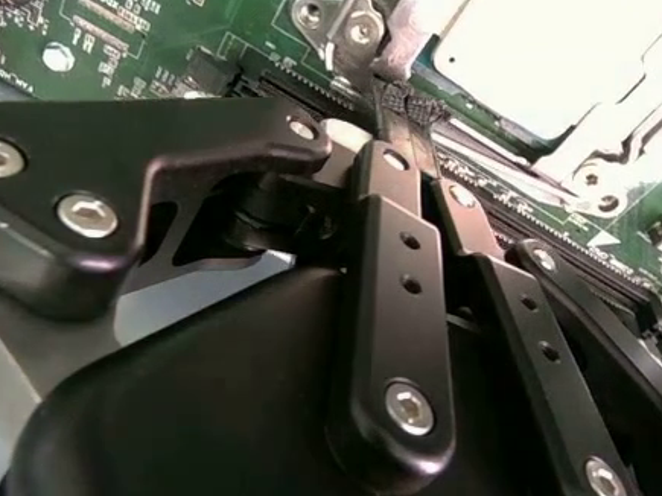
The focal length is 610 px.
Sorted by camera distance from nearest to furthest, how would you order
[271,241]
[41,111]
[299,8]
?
1. [41,111]
2. [271,241]
3. [299,8]

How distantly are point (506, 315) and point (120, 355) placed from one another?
0.059m

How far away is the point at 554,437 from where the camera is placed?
0.252 ft

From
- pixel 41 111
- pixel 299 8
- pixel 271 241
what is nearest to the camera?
pixel 41 111

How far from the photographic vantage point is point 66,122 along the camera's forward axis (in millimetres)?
86

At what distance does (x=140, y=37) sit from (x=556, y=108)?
0.106 metres

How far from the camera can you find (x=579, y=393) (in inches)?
3.44

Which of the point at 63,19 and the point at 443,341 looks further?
the point at 63,19

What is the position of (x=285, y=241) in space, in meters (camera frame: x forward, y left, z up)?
(0.122, 0.009, 0.001)

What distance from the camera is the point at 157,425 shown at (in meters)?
0.061

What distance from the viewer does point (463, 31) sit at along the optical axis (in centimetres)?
13.6

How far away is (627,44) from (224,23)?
9.5 centimetres

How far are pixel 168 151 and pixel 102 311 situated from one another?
2.7 cm

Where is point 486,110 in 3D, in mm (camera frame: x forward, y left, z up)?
(153, -40, 35)

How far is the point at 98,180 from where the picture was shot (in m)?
0.080

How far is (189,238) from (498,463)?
6.7 centimetres

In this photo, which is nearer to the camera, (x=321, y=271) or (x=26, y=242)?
(x=26, y=242)

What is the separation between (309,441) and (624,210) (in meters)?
0.134

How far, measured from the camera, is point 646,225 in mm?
169

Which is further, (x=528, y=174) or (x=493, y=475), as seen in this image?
(x=528, y=174)

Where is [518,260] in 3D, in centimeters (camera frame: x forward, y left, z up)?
(12.8, -4.0, -0.3)

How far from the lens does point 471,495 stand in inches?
2.85

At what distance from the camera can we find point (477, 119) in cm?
15.6
